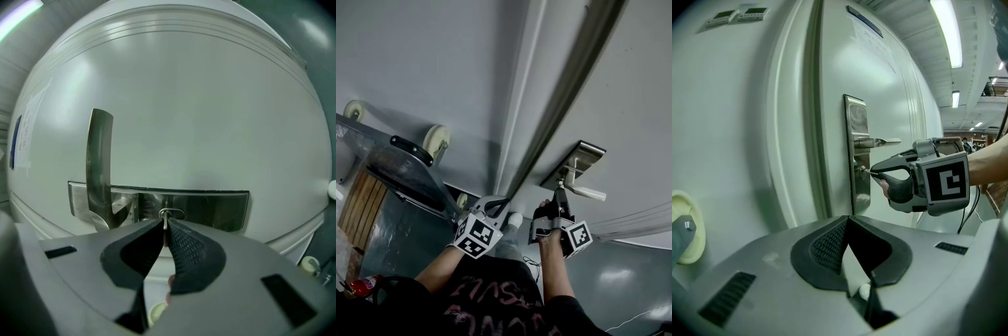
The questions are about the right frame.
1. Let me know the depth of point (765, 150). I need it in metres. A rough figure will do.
0.16
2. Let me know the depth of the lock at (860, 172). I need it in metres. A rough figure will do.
0.25
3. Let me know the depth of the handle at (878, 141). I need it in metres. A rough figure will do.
0.20
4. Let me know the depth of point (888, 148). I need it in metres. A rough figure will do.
0.34
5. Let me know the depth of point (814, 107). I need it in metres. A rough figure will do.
0.19
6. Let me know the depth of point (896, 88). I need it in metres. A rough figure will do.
0.37
